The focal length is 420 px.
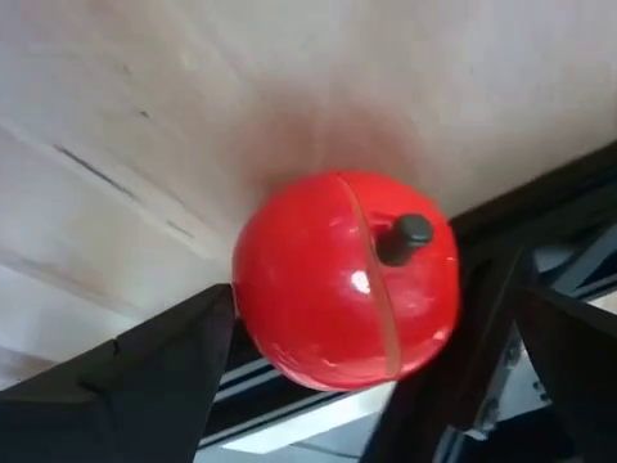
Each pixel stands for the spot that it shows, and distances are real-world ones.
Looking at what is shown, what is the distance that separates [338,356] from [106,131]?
7.5 cm

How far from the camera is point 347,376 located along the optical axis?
9.3cm

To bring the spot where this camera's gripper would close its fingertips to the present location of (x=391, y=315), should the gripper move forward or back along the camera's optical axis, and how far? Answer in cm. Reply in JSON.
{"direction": "back", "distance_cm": 1.8}

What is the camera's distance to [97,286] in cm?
14.8

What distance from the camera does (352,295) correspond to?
3.50 inches

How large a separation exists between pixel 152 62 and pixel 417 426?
0.116 m

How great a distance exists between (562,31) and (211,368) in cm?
11.4

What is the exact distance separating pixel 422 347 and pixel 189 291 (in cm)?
9.2

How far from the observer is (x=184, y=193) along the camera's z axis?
121 mm

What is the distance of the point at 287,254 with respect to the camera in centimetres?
9.1

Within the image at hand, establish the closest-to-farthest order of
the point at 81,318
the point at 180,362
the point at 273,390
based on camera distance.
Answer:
the point at 180,362, the point at 81,318, the point at 273,390

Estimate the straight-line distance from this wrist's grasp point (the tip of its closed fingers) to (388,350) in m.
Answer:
0.018

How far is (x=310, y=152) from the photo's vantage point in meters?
0.115

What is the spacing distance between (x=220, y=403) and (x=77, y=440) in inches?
5.98

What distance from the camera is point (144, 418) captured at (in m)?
0.068

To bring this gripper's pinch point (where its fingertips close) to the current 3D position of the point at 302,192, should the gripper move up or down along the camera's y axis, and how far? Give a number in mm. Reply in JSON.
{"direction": "up", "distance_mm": 27}

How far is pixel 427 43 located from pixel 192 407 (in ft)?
0.308

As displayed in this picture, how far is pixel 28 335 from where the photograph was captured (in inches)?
6.46

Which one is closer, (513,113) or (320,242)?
(320,242)

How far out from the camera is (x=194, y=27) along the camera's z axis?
0.287 feet

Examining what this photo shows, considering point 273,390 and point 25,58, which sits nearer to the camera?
point 25,58

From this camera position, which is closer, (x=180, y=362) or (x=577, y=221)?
(x=180, y=362)

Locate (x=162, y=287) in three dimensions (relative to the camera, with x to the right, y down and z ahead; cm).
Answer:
(-5.1, 2.0, 15.3)

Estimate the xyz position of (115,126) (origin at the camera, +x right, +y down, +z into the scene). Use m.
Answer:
(-0.045, -0.025, 0.103)

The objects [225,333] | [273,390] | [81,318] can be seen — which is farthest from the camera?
[273,390]

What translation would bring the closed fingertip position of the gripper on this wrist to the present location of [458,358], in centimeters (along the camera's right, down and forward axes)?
(2.3, 1.9, 1.2)

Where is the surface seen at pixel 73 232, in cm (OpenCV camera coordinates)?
(-6.7, 0.0, 12.7)
